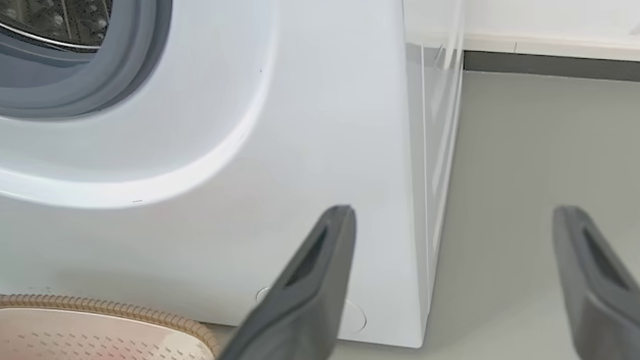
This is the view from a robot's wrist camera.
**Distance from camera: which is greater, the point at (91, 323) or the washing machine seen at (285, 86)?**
the point at (91, 323)

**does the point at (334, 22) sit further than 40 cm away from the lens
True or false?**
false

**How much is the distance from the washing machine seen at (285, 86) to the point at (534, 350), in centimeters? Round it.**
42 cm

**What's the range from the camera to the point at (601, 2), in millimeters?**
760 mm

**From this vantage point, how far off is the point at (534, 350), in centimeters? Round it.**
53 cm

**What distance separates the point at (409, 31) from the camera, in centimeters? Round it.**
29 cm

